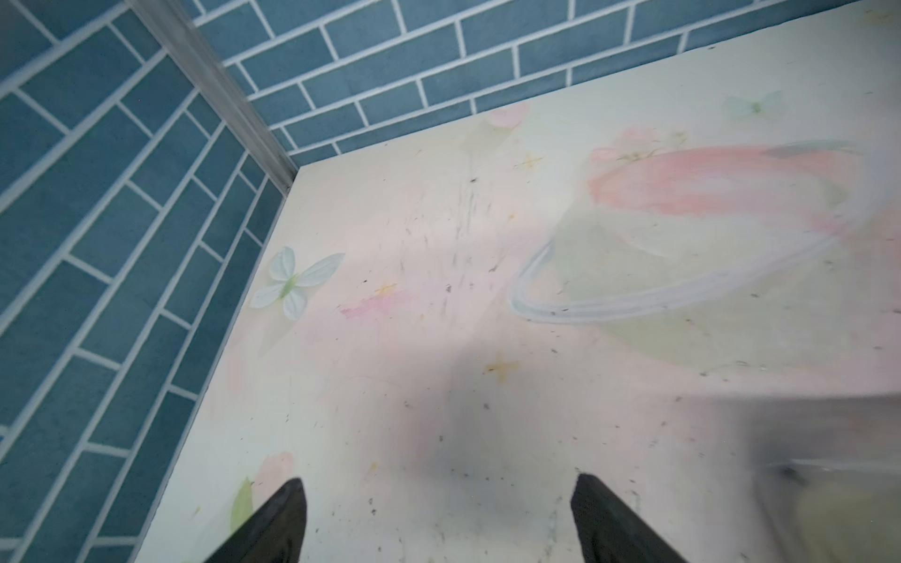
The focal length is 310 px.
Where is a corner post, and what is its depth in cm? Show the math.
Location: (214, 83)
Edges: (205, 99), (231, 78)
Span in pixels = √((231 - 205)² + (99 - 78)²) = 33 px
Actual span ≈ 4.3 cm
Depth = focal length × actual span / span in pixels = 310 × 4.3 / 33 = 40.4 cm
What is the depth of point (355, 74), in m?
0.407
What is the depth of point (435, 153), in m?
0.397
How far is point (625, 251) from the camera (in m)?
0.249
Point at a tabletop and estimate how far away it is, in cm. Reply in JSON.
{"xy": [438, 390], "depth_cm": 23.9}
